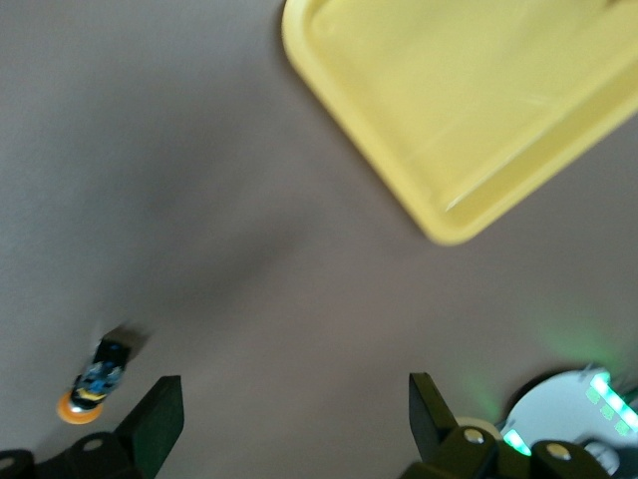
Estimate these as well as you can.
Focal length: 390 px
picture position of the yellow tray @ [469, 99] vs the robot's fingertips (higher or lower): higher
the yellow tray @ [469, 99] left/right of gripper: right
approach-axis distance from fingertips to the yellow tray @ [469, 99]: 0.191 m
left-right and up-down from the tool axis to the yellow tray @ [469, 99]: right by 0.142 m; up by 0.163 m
